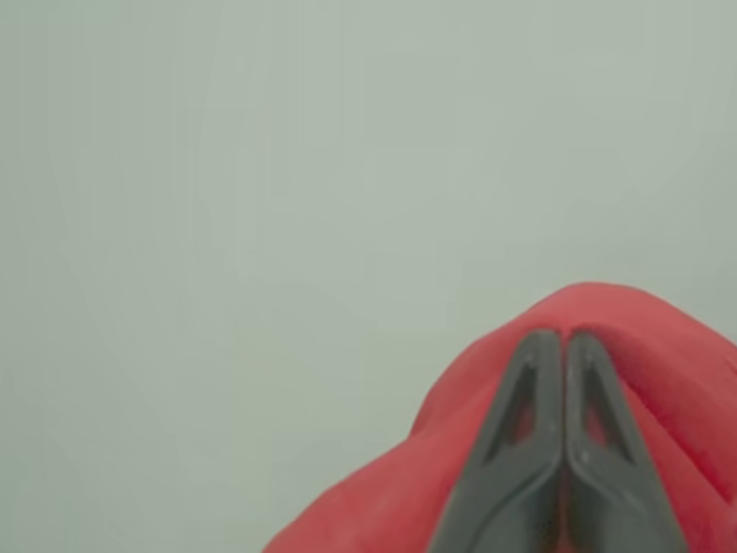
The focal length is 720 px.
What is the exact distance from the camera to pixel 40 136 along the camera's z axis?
0.525m

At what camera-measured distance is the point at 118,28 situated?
1.690ft

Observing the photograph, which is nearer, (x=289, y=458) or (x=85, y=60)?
(x=85, y=60)

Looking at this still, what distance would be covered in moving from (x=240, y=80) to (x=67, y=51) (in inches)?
4.09

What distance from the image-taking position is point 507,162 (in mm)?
575

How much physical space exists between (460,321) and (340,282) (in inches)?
4.15

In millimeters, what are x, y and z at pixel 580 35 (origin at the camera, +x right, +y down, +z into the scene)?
(169, -196, 556)

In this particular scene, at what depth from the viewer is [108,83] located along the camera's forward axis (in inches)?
20.56

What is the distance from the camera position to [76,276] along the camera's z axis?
0.548 metres

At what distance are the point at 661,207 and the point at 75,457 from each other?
0.518 m

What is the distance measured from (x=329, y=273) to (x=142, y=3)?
0.711 ft

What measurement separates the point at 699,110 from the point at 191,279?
44.3 centimetres

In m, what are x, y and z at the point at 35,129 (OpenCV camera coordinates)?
(-0.208, -0.094, 0.523)

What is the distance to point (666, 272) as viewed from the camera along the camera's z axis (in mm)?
621

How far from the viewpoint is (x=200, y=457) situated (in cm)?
59.3

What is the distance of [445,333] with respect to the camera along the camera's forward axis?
601mm

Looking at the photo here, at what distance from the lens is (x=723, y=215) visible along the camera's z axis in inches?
24.20

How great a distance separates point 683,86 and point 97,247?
47.8cm

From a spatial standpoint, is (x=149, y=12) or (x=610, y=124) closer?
(x=149, y=12)

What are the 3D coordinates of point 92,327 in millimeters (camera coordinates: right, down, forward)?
(-190, 38, 558)
